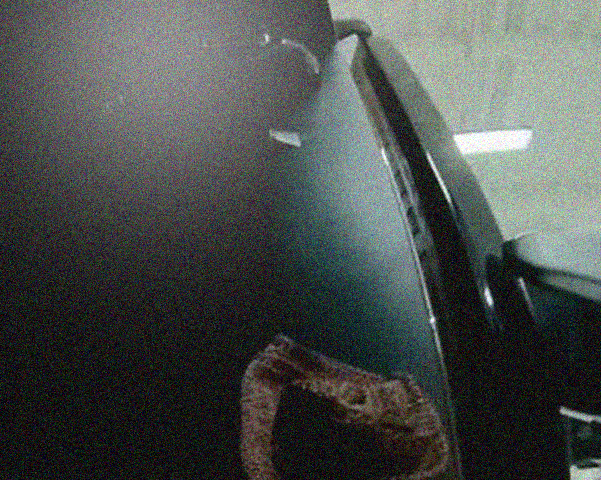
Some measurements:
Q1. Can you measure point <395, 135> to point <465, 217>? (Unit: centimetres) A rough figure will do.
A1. 9 centimetres.

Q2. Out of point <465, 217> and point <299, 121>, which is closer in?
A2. Point <465, 217>.

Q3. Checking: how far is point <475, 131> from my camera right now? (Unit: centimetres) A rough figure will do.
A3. 210 centimetres.

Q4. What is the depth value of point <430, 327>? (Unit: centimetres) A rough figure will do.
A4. 14 centimetres.

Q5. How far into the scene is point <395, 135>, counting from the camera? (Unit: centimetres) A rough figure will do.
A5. 24 centimetres.

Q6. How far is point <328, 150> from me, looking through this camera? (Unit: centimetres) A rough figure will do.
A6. 21 centimetres.

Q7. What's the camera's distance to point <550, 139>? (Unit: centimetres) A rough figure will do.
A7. 251 centimetres.

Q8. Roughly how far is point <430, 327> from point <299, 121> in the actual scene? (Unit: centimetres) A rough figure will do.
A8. 17 centimetres.

